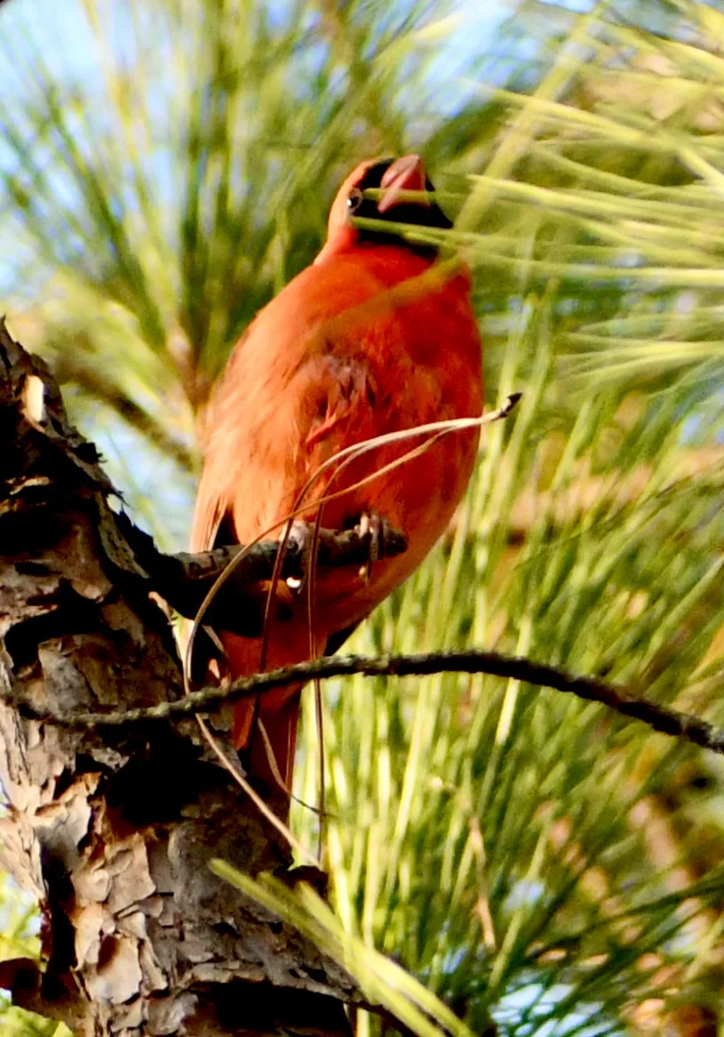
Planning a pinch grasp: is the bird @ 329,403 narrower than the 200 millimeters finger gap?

yes

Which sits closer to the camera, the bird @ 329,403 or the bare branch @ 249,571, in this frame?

the bare branch

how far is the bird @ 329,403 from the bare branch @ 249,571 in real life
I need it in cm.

12.8 centimeters

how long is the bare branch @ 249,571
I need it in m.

0.063 meters

